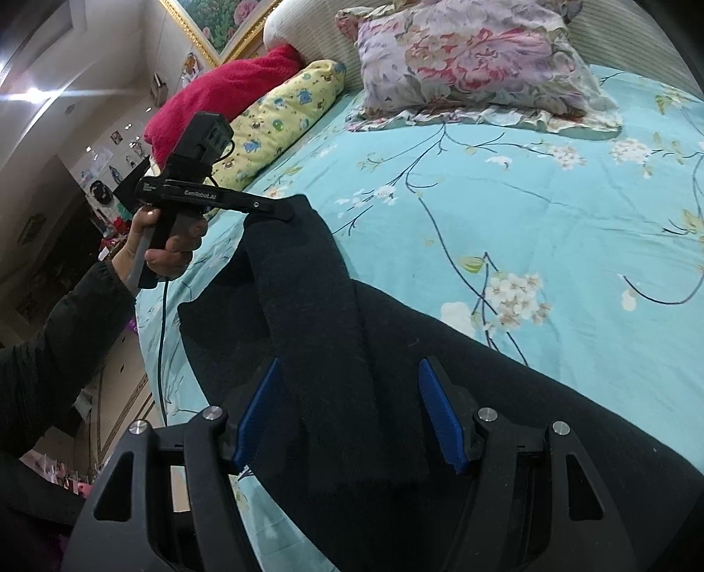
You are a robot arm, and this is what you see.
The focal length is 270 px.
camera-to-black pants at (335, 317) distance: 16.7 cm
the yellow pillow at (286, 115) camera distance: 50.6 cm
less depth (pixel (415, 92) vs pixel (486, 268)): Pixel (486, 268)
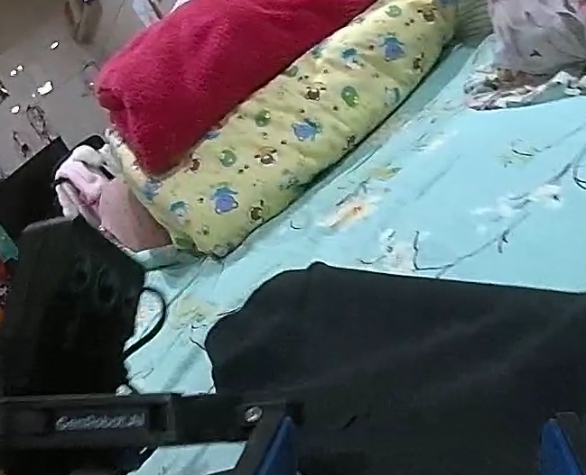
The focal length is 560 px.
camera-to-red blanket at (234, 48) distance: 74.6 cm
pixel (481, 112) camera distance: 59.0 cm
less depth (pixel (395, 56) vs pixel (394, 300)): Pixel (394, 300)
